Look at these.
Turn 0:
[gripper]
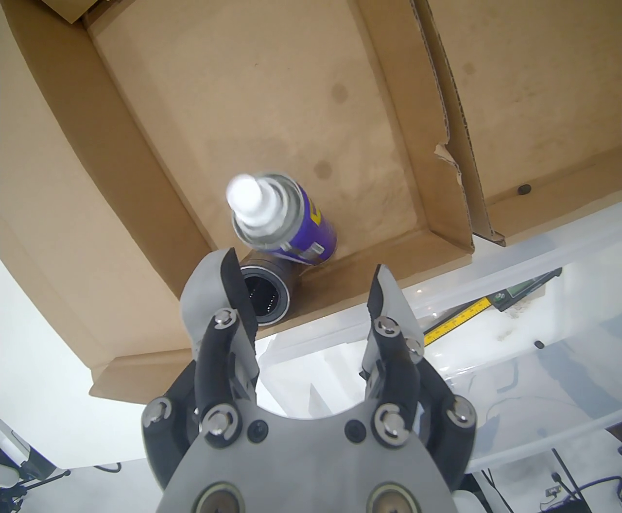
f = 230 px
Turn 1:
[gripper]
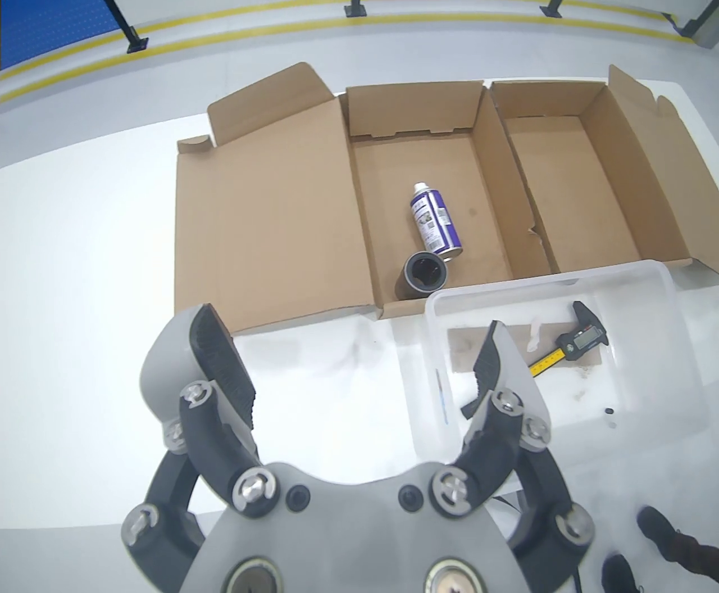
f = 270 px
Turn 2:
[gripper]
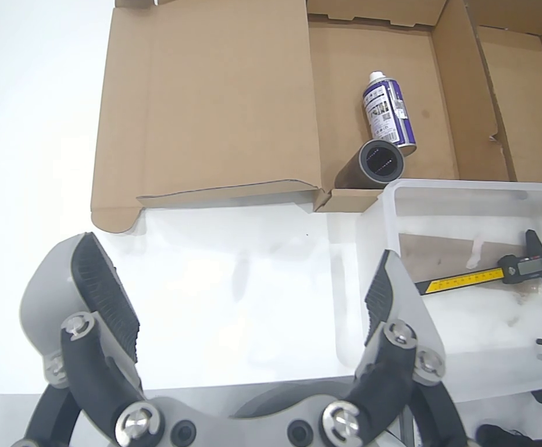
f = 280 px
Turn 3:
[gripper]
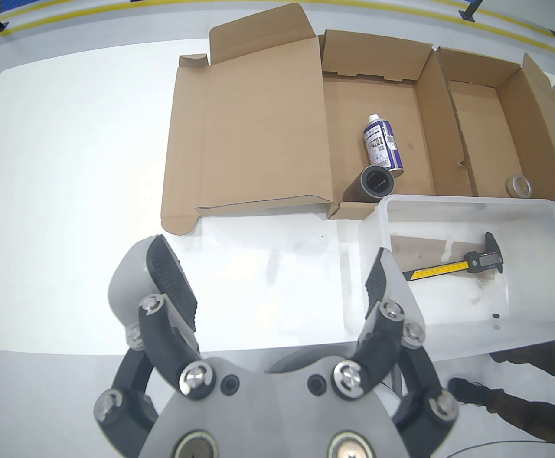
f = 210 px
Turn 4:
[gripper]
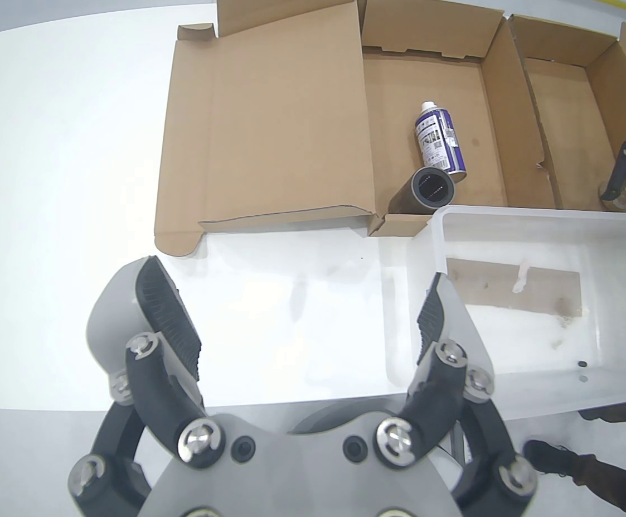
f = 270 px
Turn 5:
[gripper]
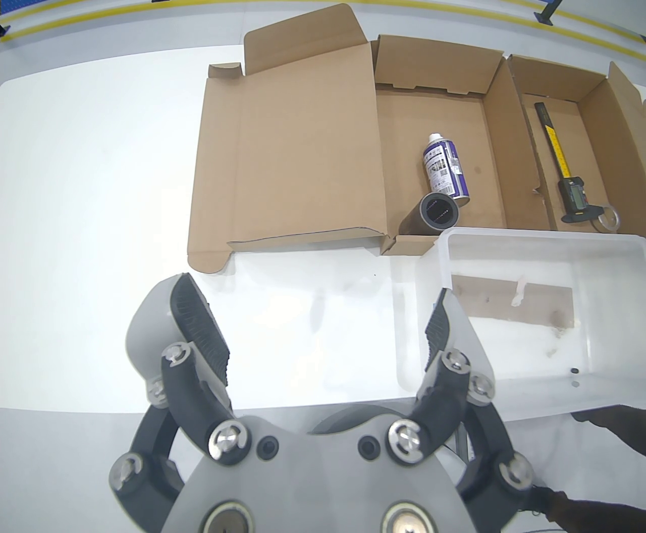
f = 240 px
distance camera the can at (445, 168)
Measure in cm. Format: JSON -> {"answer_cm": 32.9}
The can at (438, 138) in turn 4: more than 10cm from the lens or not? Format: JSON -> {"answer": true}
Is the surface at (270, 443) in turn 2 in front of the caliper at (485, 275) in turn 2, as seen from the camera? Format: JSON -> {"answer": true}
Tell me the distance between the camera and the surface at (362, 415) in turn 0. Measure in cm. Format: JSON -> {"answer_cm": 6.2}
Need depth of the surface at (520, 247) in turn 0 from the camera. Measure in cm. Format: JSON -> {"answer_cm": 13.8}
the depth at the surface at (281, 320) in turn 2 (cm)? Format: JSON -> {"answer_cm": 32.2}
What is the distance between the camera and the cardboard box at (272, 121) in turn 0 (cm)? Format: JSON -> {"answer_cm": 19.0}
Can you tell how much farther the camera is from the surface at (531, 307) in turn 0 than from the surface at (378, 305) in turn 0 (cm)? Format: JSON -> {"answer_cm": 12.1}
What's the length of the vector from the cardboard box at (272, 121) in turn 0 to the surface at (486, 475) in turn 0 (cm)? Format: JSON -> {"answer_cm": 82.1}
